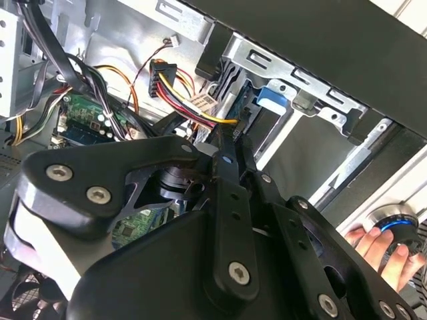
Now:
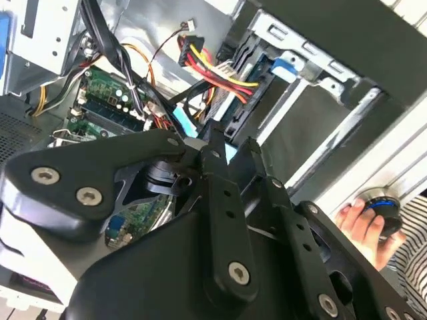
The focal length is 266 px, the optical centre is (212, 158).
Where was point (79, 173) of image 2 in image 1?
on the gripper
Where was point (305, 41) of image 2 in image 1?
[294, 68]
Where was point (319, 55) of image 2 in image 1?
[313, 83]
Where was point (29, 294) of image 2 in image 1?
out of view
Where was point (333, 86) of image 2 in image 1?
[334, 116]
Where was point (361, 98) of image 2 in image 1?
[369, 130]
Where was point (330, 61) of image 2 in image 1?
[328, 90]
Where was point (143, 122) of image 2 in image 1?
hidden
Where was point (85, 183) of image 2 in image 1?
on the gripper
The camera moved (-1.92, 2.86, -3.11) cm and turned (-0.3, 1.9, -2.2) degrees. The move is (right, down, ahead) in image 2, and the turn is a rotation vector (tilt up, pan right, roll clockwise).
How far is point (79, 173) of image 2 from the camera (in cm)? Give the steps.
Match in image 1: it moves with the camera, so can't triangulate
Depth ≈ 7.3 cm
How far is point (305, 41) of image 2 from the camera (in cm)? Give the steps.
Match in image 1: (294, 68)
Lens distortion: small
Without the rotation = (294, 68) rotated by (0.3, -1.9, 2.2) degrees = (288, 70)
Disparity in y = 70 - 41 = 29 px
Pixels from centre = 70 - 158 = -88 px
Depth = (focal length · move down - pixels from centre · move ahead) / disparity = (266 · 2.86 - (-88) · (-3.11)) / 29 = (760.76 - 273.68) / 29 = 487.08 / 29 = 16.8 cm
